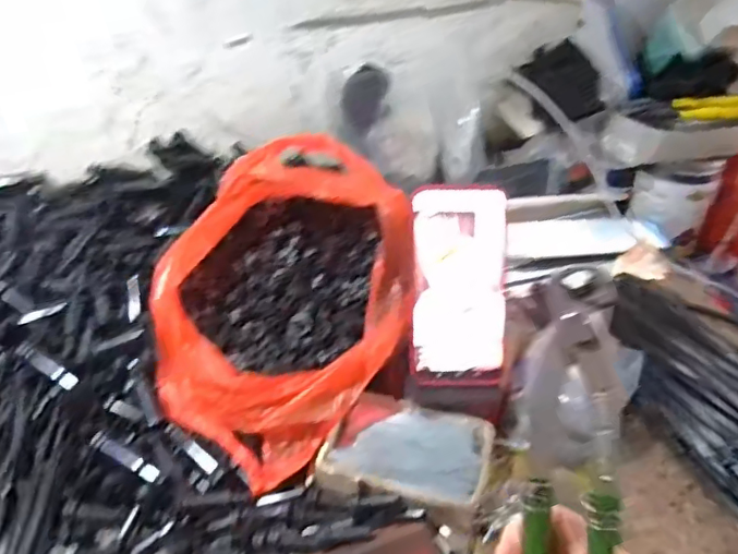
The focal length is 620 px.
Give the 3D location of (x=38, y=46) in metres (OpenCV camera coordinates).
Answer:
(-0.362, -0.253, 0.671)

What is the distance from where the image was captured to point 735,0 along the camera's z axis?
781mm

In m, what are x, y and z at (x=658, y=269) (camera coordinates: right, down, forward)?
(0.346, -0.008, 0.743)

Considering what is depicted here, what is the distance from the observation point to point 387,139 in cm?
69.4

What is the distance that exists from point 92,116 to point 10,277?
21.8cm

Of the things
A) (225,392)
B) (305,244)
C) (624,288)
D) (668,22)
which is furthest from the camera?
(668,22)

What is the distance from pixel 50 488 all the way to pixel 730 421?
0.549 metres

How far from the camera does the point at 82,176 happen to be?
0.758 m

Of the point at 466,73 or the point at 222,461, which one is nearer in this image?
the point at 222,461

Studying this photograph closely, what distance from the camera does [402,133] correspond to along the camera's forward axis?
69.4 centimetres

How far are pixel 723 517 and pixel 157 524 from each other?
0.433 meters

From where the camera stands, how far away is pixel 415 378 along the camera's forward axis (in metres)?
0.513

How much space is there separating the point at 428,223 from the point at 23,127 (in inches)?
20.49

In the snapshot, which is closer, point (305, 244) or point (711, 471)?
point (711, 471)

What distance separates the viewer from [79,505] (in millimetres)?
467

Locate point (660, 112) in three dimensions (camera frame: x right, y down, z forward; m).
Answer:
(0.349, -0.197, 0.746)

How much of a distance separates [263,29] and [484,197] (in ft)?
1.250

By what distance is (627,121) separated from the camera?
2.413ft

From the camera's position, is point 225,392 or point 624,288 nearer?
point 225,392

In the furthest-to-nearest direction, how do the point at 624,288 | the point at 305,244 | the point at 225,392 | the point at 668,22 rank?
the point at 668,22 → the point at 624,288 → the point at 305,244 → the point at 225,392

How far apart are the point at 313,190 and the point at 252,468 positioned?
0.806 ft

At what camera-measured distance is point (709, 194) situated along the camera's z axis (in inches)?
31.35

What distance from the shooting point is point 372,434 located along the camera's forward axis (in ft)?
1.676
